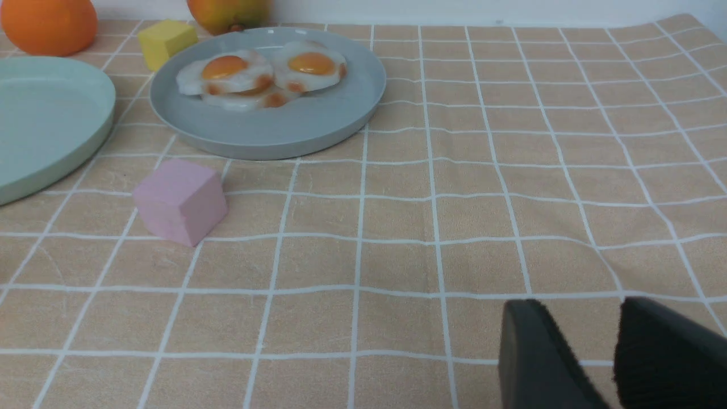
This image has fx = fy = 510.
### Range to the surface at (286, 150)? Round it.
0.37 m, roughly.

### is the surface at (684, 36) nearer to camera compared to the surface at (437, 354)
no

### How far into the scene is the surface at (185, 147), counting from the camera? Round it.
Roughly 0.38 m.

### Camera-to-surface at (62, 363) range? Round it.
Roughly 0.25 m from the viewpoint.

### Depth of the surface at (303, 199) from the viewer? Round it.
0.34 m from the camera.

### I'd like the distance from the camera to the surface at (447, 241). Round it.
Looks like 0.31 m.

